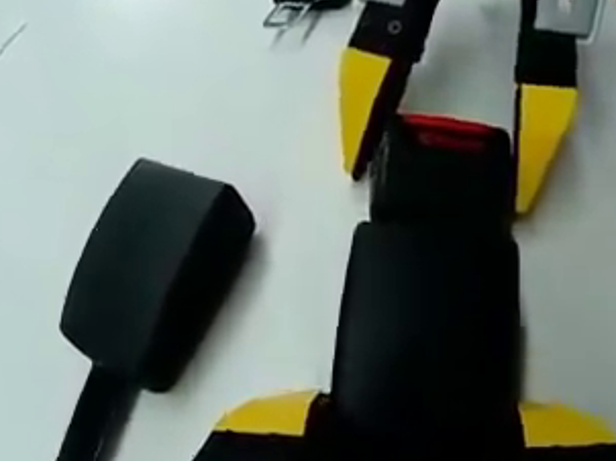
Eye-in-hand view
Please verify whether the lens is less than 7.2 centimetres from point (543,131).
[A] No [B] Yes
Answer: A
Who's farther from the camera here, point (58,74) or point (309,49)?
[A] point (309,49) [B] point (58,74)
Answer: B
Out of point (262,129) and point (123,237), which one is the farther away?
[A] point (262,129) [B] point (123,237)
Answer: A
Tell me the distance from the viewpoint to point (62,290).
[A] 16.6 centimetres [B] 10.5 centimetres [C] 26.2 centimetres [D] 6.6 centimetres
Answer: A
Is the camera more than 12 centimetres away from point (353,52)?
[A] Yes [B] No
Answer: A
